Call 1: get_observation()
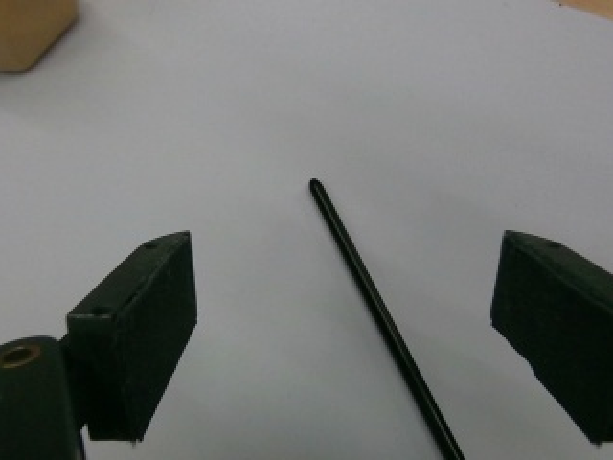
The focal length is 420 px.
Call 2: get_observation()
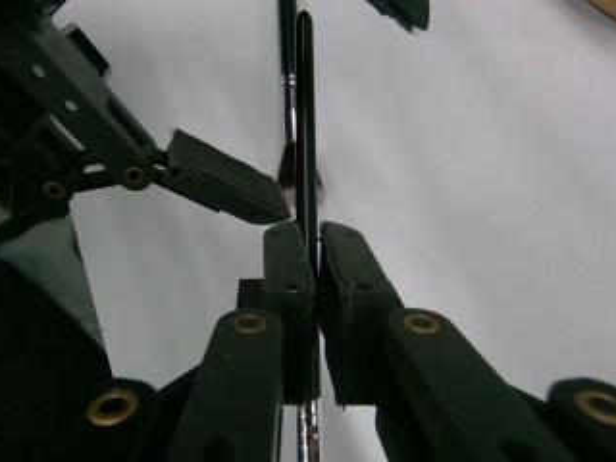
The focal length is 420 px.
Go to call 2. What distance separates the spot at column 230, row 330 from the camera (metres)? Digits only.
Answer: 0.070
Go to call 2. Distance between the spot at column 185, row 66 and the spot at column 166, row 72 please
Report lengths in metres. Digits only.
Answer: 0.013
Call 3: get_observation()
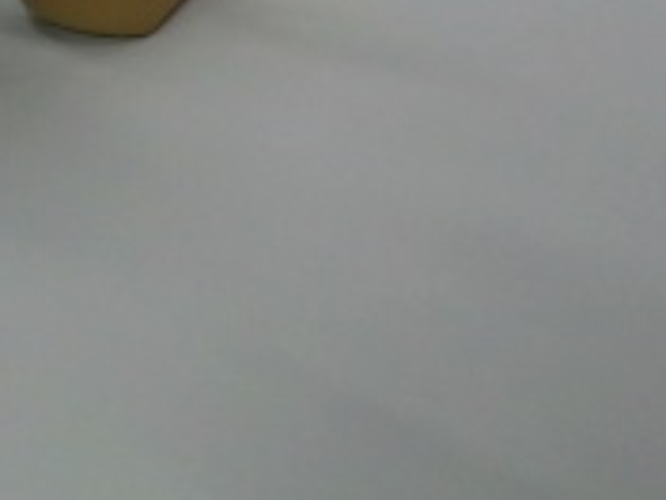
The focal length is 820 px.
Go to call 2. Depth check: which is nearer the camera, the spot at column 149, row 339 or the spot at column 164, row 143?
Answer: spot at column 149, row 339
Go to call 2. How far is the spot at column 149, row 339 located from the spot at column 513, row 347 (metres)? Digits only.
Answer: 0.167
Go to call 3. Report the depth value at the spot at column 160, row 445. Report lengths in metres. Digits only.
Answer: 0.217
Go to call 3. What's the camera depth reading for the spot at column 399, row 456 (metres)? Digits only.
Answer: 0.212
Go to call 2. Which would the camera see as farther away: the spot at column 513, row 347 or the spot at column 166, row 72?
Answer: spot at column 166, row 72
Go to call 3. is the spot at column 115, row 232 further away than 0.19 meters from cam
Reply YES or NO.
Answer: YES
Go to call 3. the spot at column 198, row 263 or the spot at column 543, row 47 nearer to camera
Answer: spot at column 198, row 263
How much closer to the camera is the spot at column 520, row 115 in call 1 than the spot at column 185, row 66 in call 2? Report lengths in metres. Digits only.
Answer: 0.059
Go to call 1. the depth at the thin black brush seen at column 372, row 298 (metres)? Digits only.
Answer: 0.151
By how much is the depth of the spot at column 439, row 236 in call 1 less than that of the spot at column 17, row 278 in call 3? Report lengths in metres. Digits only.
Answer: 0.092
